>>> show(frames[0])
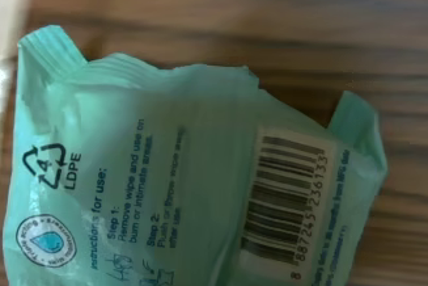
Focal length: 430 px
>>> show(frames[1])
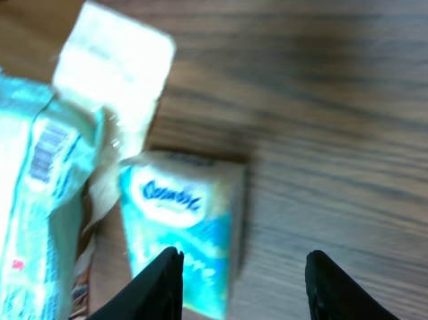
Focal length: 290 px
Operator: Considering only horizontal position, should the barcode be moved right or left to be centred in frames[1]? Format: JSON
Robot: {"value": "right"}
